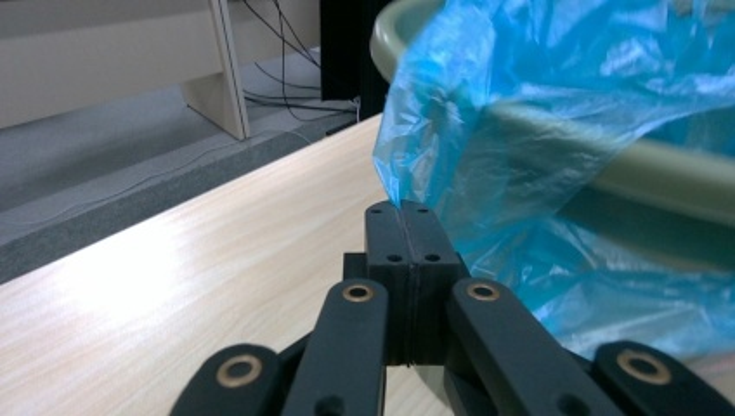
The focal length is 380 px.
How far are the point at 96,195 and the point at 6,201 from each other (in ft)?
0.945

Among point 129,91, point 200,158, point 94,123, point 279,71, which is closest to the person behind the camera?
point 129,91

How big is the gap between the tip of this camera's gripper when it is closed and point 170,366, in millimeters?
213

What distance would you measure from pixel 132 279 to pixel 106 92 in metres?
1.284

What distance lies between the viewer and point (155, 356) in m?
0.249

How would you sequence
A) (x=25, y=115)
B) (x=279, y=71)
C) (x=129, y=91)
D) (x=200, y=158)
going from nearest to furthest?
(x=25, y=115) < (x=129, y=91) < (x=200, y=158) < (x=279, y=71)

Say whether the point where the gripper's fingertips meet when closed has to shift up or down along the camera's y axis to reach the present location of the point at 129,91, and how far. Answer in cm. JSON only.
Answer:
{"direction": "up", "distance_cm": 42.3}

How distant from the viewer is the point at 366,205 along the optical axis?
0.378 meters

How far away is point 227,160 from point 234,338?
4.757 feet

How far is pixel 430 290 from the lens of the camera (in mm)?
80

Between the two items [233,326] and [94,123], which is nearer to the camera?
[233,326]

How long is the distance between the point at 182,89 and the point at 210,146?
0.485 metres

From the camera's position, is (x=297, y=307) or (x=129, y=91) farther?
(x=129, y=91)

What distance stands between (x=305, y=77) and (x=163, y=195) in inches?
43.09

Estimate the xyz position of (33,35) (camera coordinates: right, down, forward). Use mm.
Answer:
(-960, -498, 1077)

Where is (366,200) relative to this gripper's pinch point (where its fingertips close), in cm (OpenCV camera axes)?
(-1.0, -1.6, 27.1)

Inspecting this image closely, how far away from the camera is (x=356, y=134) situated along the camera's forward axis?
49.0 cm

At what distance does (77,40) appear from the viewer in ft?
3.772

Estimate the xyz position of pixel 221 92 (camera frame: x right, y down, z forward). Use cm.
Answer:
(-63.7, -50.4, 163.1)

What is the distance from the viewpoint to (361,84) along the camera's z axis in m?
1.603

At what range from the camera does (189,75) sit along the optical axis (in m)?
1.437

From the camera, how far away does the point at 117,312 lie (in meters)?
0.274

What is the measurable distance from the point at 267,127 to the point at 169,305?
1.643m

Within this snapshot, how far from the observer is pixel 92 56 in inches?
47.00

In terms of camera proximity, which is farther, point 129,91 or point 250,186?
point 129,91

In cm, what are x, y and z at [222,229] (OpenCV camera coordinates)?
(-13.2, 1.9, 34.4)
